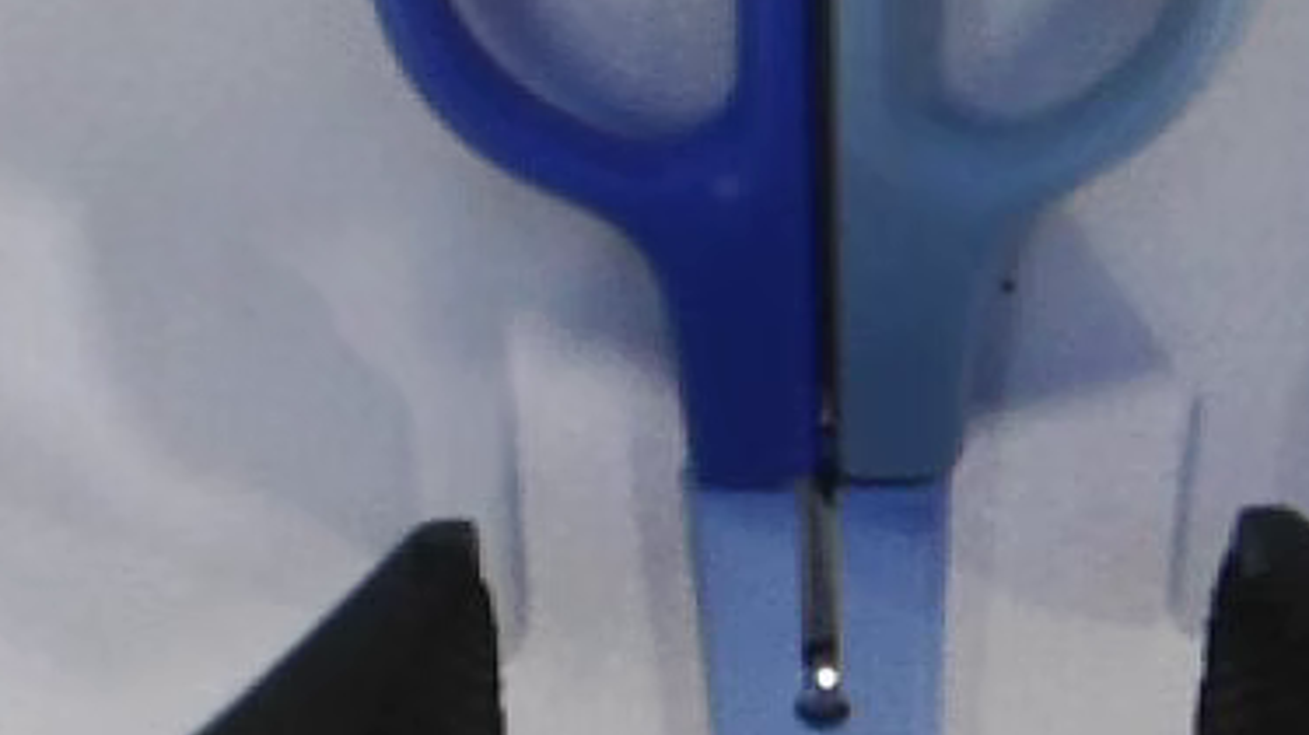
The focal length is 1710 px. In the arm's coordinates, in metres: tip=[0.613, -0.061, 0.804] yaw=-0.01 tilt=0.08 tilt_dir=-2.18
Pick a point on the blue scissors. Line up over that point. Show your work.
Blue scissors: pixel (813, 197)
Going straight down, the gripper lands at: (841, 562)
Gap right in the picture ≈ -0.001 m
Gap up in the picture ≈ 0.028 m
Picture right, in the arm's axes = (cos(yaw), sin(yaw)) = (cos(-0.01), sin(-0.01)) = (1.000, -0.010)
Picture up, in the arm's axes = (-sin(yaw), cos(yaw)) = (0.010, 1.000)
Move = gap right * picture right + gap up * picture up = -0.001 * (1.000, -0.010) + 0.028 * (0.010, 1.000) = (-0.001, 0.028) m
Goal = tip + move = (0.613, -0.061) + (-0.001, 0.028) = (0.612, -0.033) m
Length of the move = sqrt((-0.001)^2 + 0.028^2) = 0.028 m
Lined up before the move (within 0.02 m)? 0.028 >= 0.02, so no
